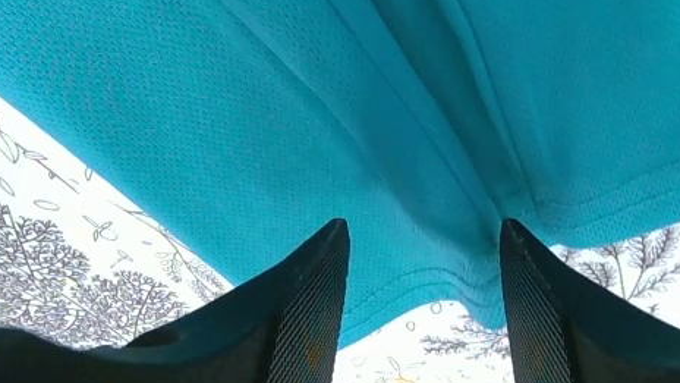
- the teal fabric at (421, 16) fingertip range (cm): 5.3
